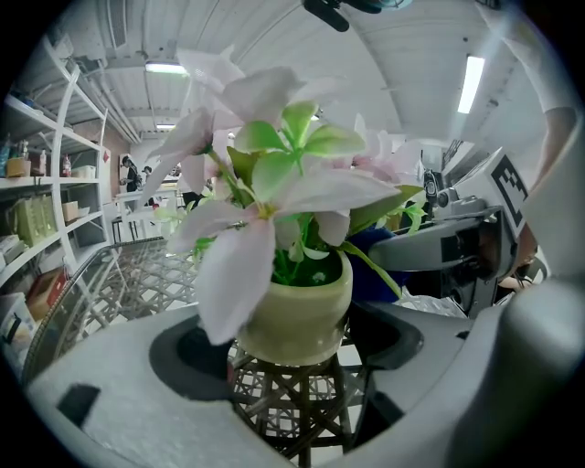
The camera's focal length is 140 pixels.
the spot at pixel (379,128) depth from viewpoint:
9 feet.
